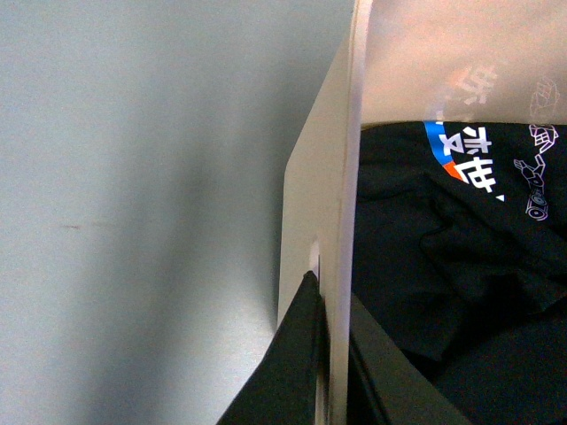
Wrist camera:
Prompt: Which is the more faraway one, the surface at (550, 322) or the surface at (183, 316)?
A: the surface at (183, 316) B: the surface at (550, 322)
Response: A

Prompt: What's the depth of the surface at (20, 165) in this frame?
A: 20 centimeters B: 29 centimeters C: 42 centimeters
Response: B

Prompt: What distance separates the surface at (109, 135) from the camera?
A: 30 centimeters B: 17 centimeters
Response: A

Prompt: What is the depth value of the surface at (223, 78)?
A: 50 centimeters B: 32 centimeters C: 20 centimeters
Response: B

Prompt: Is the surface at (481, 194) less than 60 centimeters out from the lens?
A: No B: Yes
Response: B

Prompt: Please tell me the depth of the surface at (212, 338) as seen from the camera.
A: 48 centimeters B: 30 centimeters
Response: B

